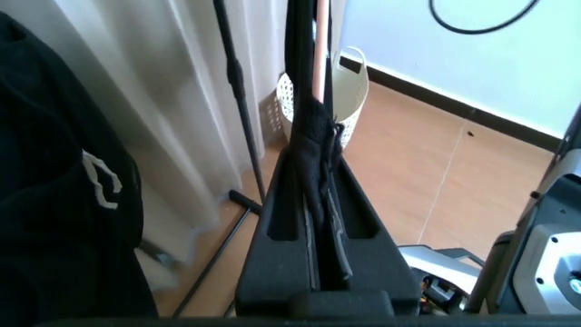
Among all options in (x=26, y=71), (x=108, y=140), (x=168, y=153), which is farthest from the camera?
(x=168, y=153)

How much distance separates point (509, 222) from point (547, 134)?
0.481m

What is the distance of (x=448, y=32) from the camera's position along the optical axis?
1.277 m

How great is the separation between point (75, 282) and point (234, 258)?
89.9 cm

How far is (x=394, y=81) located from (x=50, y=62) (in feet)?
5.180

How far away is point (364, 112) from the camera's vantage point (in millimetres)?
1608

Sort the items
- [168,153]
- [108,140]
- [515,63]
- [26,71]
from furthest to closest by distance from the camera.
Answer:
[515,63], [168,153], [108,140], [26,71]

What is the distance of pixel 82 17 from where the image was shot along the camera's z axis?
483 mm

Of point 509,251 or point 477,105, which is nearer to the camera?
point 509,251

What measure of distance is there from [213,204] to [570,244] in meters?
1.082

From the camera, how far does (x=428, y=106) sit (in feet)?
5.270

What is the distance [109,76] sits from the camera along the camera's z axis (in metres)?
0.553

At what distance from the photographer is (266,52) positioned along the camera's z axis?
1.007m

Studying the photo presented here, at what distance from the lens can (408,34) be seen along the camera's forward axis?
1.391 m

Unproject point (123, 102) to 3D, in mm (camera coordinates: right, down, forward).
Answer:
(-334, -127, 599)

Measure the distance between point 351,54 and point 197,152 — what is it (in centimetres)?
101.3

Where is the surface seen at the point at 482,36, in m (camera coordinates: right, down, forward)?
(0.815, -0.531, 1.211)

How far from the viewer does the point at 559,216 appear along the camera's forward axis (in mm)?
393

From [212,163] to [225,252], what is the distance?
0.397 meters

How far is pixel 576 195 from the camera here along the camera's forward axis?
1.296 feet

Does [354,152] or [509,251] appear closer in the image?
[509,251]

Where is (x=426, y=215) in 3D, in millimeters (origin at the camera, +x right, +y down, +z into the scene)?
(602, 223, 1266)
